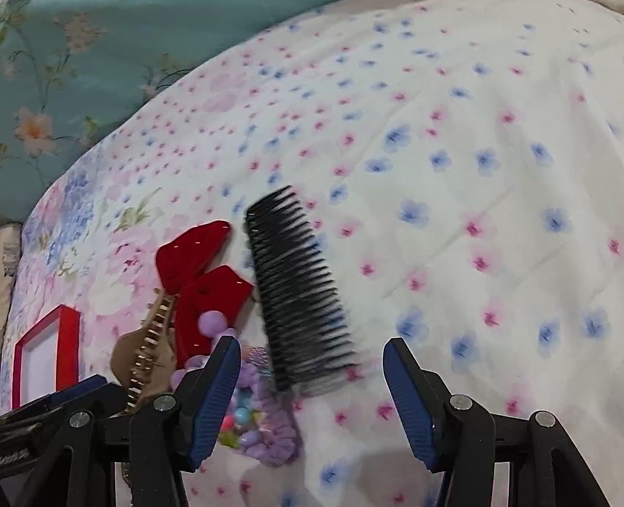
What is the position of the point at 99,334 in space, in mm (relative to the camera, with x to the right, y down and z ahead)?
(-212, 79, 246)

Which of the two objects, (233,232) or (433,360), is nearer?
(433,360)

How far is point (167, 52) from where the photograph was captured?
0.311 meters

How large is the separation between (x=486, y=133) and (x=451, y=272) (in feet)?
0.309

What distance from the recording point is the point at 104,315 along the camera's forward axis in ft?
0.835

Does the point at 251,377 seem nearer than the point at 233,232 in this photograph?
Yes

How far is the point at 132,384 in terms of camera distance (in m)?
0.171

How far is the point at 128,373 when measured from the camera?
171 millimetres

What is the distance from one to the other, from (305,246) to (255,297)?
45 millimetres

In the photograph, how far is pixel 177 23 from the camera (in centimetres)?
28.0

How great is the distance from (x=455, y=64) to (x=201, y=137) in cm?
27.6

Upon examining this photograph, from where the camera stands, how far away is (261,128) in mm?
268

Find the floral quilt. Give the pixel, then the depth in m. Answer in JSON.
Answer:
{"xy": [528, 195], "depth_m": 0.129}

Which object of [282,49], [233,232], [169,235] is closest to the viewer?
[233,232]

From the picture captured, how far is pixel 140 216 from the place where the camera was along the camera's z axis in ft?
1.012

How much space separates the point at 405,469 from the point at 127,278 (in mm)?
291

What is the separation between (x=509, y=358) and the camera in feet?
0.345

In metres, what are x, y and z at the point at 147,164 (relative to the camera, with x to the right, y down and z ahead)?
(-0.209, -0.114, 0.340)
